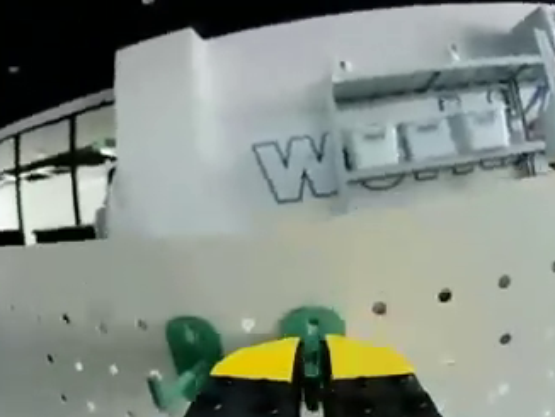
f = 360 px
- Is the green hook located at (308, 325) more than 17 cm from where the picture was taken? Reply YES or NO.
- NO
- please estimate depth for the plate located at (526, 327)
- I'd estimate 11.9 cm.
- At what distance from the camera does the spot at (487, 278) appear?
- I'd estimate 12.3 cm.
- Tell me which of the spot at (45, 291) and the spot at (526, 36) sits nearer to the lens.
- Looks like the spot at (45, 291).
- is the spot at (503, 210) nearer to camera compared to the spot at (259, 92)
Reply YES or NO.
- YES
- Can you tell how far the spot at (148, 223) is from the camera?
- About 255.0 cm.
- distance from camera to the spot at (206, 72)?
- Its depth is about 270.6 cm.
